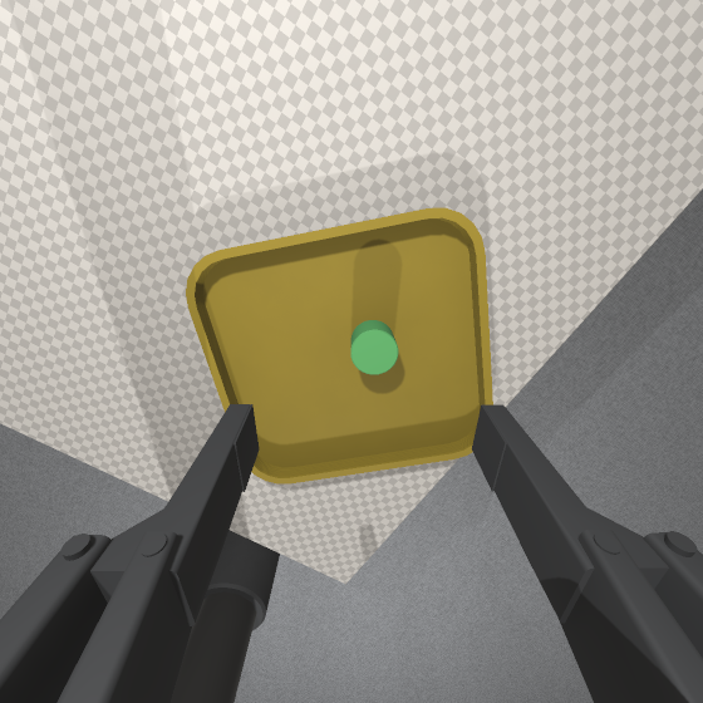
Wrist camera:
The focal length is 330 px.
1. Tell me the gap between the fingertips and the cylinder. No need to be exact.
Distance is 6 inches.
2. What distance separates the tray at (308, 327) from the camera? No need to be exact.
About 12 inches.
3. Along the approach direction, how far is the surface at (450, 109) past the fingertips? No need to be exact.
8 inches or so.
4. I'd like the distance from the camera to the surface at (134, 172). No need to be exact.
The camera is 10 inches from the surface at (134, 172).
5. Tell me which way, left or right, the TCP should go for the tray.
My answer: left.
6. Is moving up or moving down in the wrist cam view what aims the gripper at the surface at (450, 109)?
Shift up.
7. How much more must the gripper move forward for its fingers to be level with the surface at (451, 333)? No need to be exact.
Roughly 7 inches ahead of the tips.
